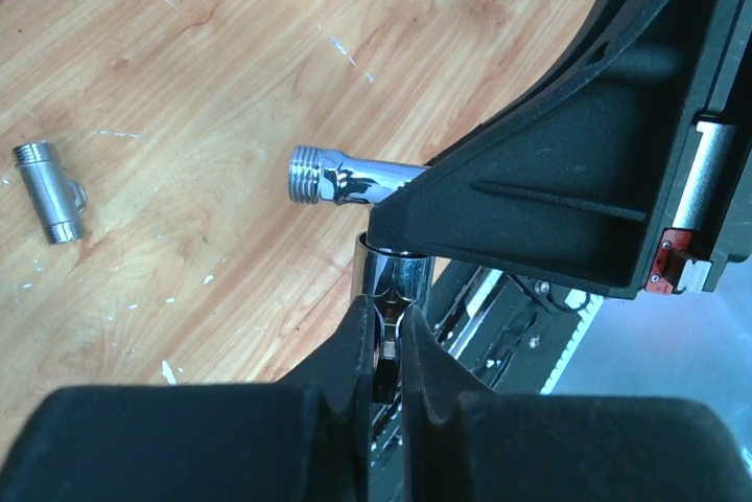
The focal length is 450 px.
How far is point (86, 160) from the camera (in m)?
0.264
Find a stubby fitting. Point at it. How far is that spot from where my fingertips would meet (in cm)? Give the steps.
Where the fingertips would meet: at (390, 312), depth ≈ 14.9 cm
Stubby fitting: at (56, 192), depth ≈ 23.4 cm
Ahead = object depth − fingertip depth = 23.4 − 14.9 = 8.5 cm
Right of the fingertips ≈ -17.6 cm
Down from the fingertips ≈ -5.1 cm
Total distance = √(ahead² + right² + down²) = √(8.5² + (-17.6)² + (-5.1)²) = 20.2 cm
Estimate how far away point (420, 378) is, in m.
0.083
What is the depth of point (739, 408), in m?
0.574
